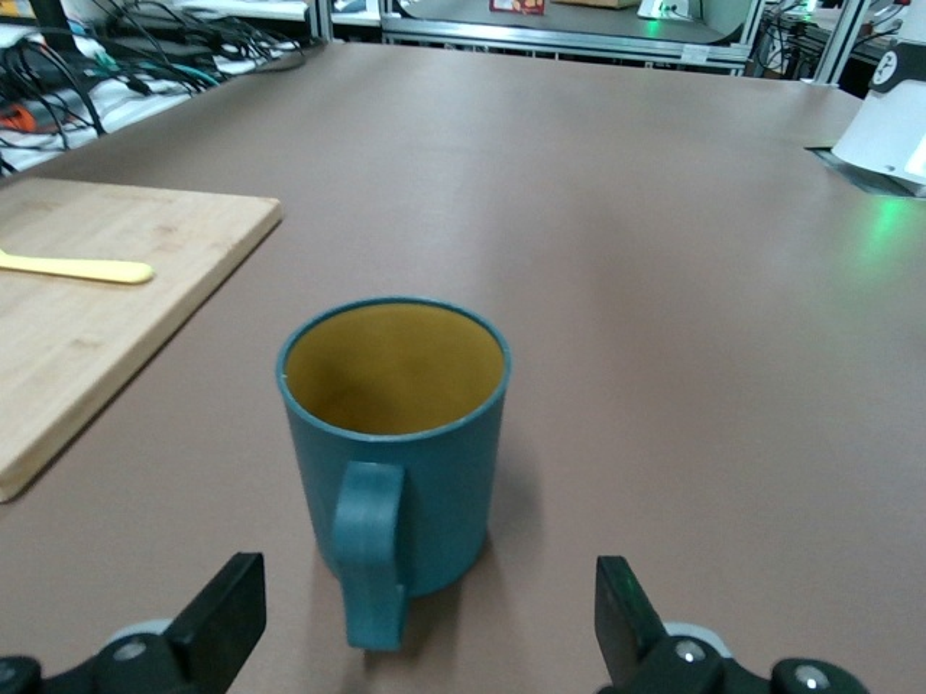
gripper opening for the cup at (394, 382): 6.9 centimetres
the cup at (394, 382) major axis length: 11.4 centimetres
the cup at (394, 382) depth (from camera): 24.0 centimetres
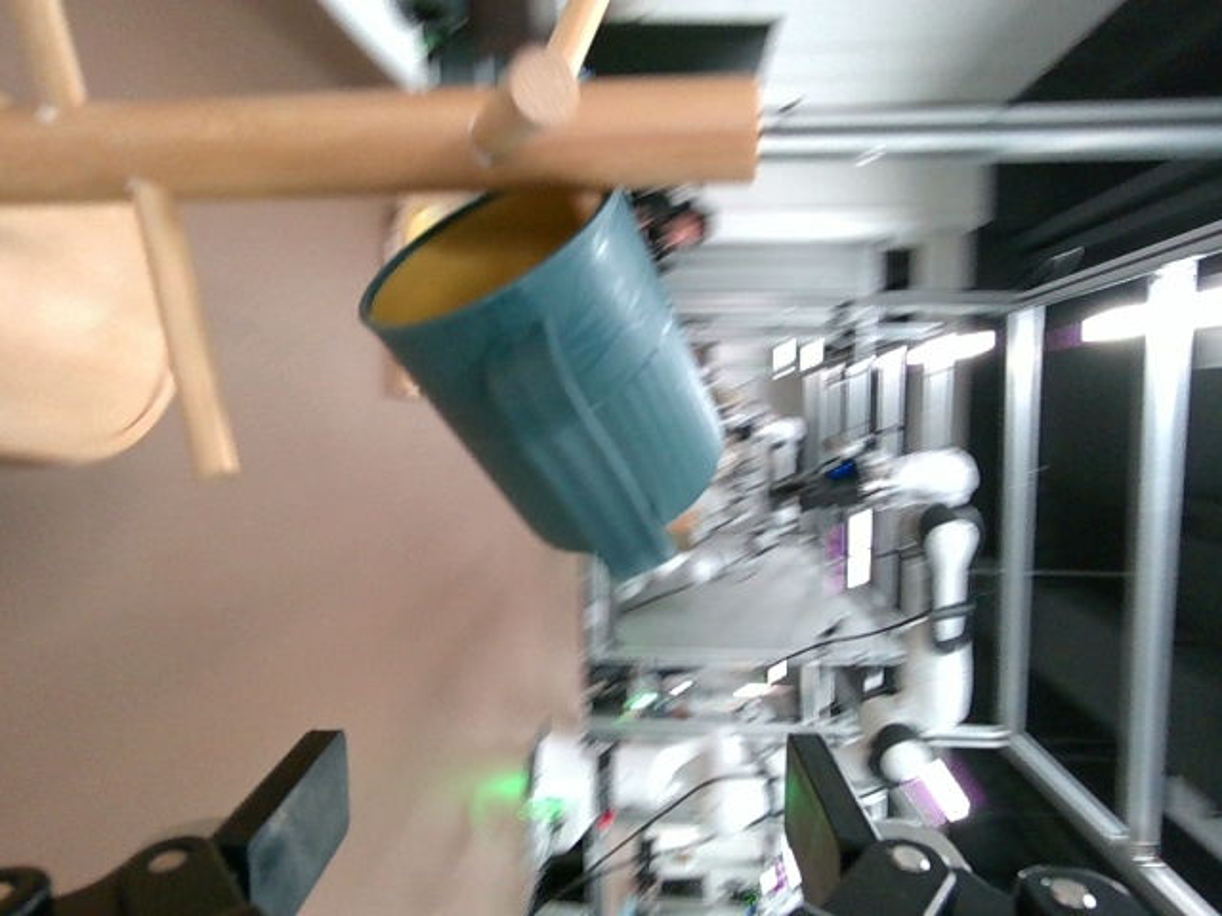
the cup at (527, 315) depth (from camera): 18.2 centimetres
